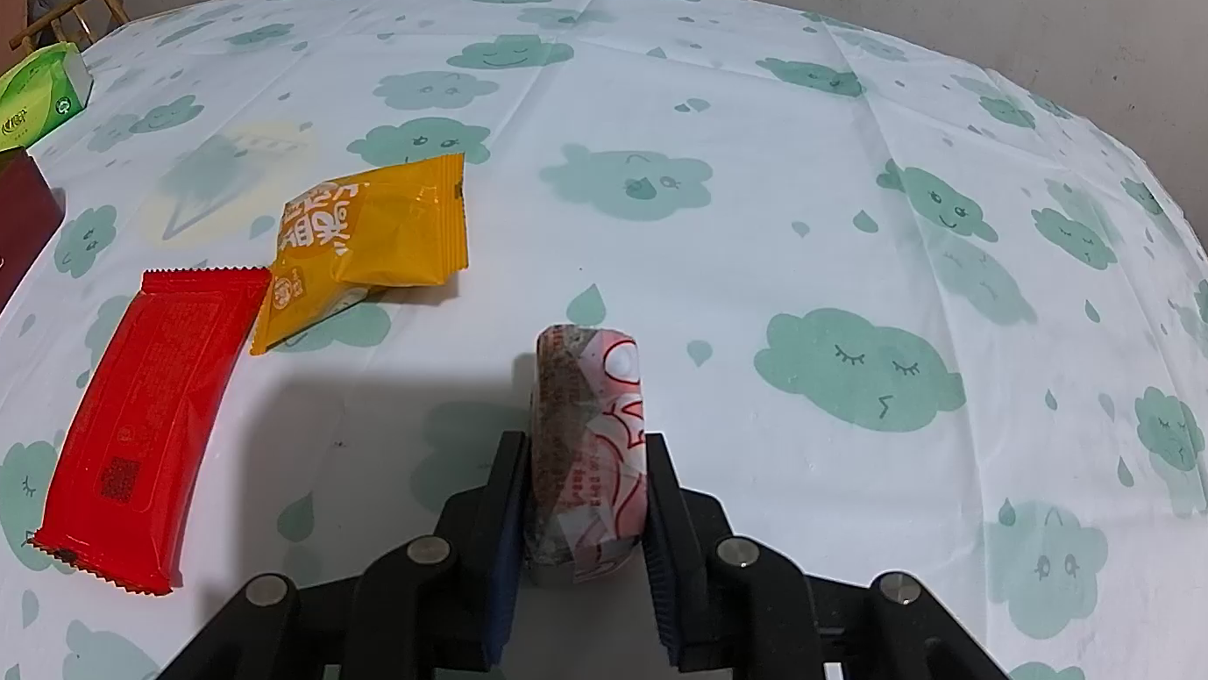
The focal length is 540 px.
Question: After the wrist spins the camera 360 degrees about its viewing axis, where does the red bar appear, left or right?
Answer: Left.

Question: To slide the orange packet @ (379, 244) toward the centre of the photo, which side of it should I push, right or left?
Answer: Left.

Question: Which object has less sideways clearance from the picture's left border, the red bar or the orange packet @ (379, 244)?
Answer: The red bar.

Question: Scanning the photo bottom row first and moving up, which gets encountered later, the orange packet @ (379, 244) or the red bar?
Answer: The orange packet.

